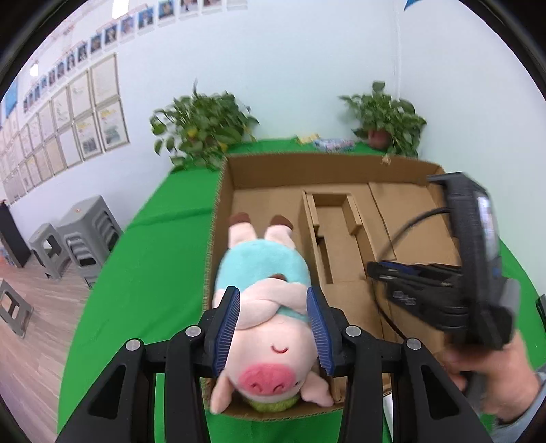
Query: Depth reading at the green table at (x=143, y=272)?
Result: 301 millimetres.
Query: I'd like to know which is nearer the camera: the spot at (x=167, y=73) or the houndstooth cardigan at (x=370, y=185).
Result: No houndstooth cardigan in this image.
Query: Estimate, in the real 3D scene, the distance from the spot at (x=98, y=165) to the spot at (x=124, y=302).
Result: 1446 millimetres.
